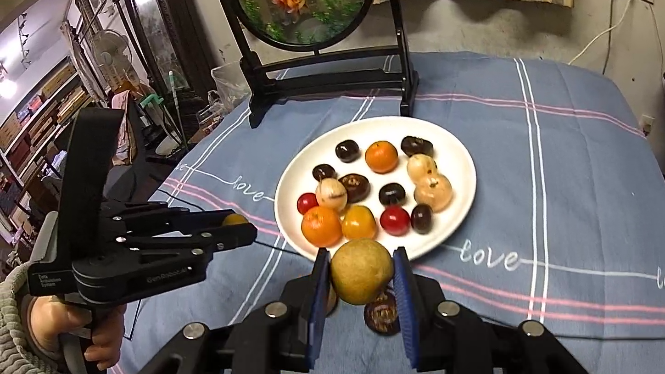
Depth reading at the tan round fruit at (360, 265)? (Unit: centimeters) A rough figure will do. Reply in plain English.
Looks like 11 centimetres.
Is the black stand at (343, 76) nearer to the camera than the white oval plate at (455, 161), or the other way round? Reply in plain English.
The white oval plate is closer to the camera.
